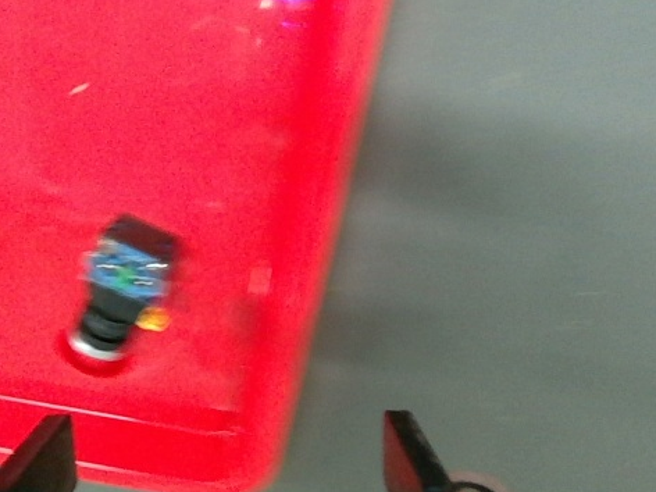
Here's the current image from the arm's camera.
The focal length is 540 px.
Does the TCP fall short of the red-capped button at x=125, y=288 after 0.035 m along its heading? yep
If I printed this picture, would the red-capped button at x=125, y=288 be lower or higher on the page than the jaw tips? higher
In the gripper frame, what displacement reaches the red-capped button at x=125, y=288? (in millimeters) left: 53, up: 35, forward: 84
